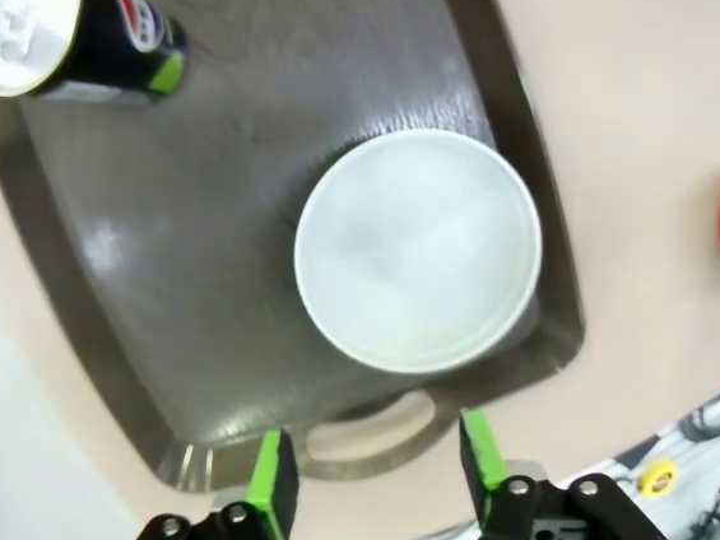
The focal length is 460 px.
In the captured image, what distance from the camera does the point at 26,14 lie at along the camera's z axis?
0.320ft

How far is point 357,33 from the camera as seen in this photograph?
0.21m

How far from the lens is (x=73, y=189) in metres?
0.22

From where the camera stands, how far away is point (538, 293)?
0.906 ft

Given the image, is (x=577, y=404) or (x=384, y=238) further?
(x=577, y=404)

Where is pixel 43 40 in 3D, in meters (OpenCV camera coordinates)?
(-0.093, -0.068, 0.102)

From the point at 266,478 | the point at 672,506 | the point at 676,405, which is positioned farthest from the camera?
the point at 672,506

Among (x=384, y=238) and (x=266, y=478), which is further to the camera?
(x=384, y=238)

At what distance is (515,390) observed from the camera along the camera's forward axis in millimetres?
282

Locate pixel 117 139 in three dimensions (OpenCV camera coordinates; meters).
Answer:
(-0.127, -0.069, 0.213)

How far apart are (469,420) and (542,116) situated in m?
0.21

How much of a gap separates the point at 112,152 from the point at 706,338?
501mm

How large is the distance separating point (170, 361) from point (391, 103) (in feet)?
0.64

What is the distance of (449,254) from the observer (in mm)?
239

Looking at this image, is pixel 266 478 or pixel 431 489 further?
pixel 431 489

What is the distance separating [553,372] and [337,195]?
0.18 metres

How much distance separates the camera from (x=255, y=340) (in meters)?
0.26

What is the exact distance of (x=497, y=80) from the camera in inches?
8.94

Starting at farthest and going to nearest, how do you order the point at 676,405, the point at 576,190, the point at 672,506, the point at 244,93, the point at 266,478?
the point at 672,506, the point at 676,405, the point at 576,190, the point at 244,93, the point at 266,478

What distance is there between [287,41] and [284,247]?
0.11 metres

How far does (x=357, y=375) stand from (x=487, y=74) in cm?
18.9

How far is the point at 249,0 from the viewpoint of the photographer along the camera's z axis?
0.20 meters

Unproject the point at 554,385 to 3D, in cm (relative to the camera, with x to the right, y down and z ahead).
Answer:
(14.8, 8.7, 32.2)
